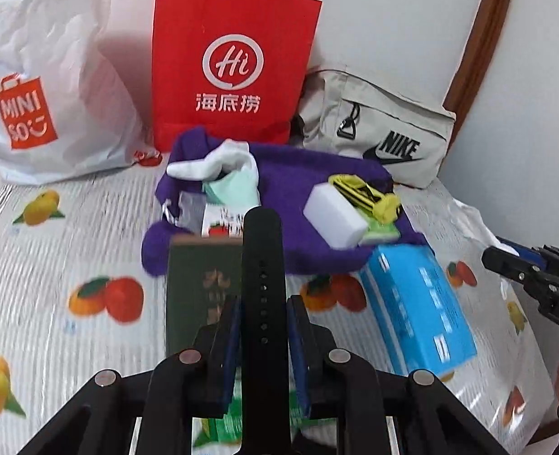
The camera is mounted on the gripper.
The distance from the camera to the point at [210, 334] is 9.4cm.
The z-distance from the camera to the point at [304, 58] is 35.8cm.
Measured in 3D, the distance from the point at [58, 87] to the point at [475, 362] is 60.9cm.
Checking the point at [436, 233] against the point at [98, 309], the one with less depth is the point at [98, 309].
